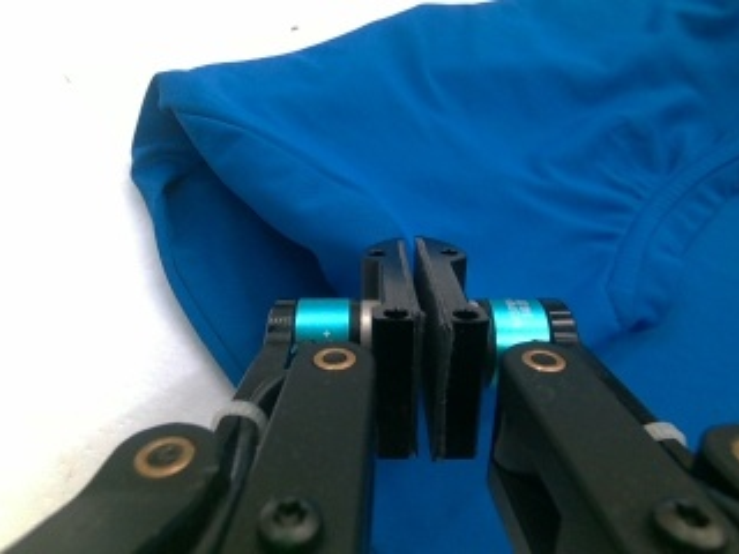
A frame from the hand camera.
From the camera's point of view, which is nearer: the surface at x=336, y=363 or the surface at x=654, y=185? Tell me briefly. That would be the surface at x=336, y=363.
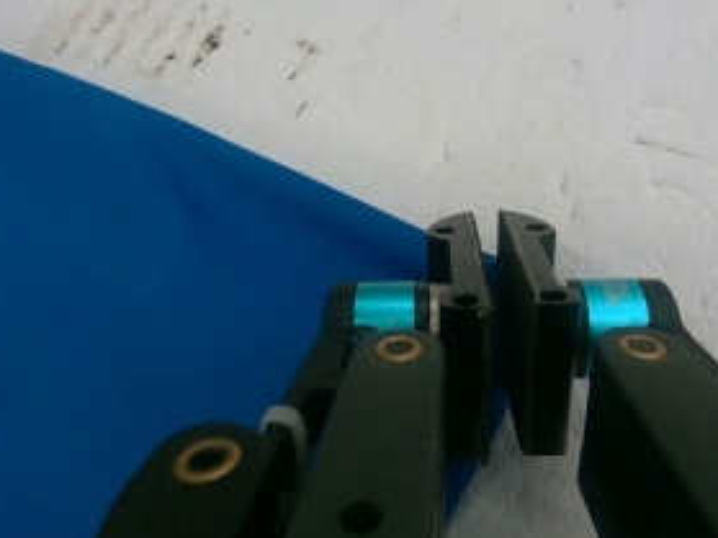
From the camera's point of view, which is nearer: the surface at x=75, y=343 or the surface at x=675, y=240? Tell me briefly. That would be the surface at x=675, y=240.
